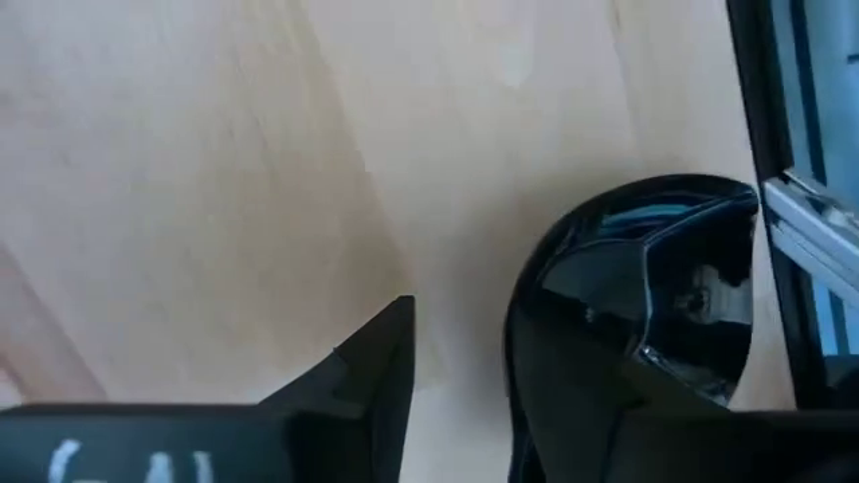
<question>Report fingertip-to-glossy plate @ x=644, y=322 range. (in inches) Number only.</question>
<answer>1.9</answer>
